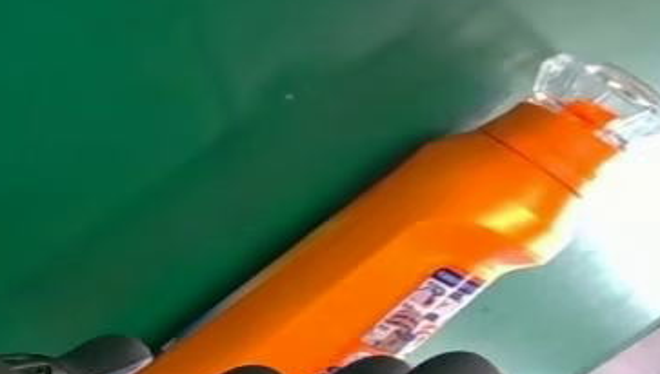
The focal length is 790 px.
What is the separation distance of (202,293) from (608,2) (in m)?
0.17

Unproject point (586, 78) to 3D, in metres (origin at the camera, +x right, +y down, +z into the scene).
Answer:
(0.083, -0.035, 0.267)

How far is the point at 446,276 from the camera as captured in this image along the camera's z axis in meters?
0.24

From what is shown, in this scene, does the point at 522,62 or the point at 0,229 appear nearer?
the point at 0,229

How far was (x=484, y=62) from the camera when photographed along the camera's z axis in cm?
26.6

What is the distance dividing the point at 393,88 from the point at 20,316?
0.13m

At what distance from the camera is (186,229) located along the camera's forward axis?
0.23 m

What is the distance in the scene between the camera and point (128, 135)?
20.0 cm

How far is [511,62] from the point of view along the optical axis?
0.900 ft

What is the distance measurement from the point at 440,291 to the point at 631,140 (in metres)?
0.08

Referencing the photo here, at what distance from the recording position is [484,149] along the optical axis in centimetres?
25.0

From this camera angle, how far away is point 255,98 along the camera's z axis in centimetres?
21.8

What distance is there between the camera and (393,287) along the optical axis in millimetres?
235

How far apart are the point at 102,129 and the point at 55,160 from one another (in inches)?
0.56

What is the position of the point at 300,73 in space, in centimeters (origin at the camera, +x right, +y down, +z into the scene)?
(-0.9, -3.2, 22.2)

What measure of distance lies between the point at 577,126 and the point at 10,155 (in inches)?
6.83

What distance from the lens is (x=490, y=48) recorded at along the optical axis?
10.37 inches

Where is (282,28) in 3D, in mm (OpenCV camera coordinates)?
(-13, -42, 210)

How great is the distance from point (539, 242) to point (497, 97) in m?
0.06
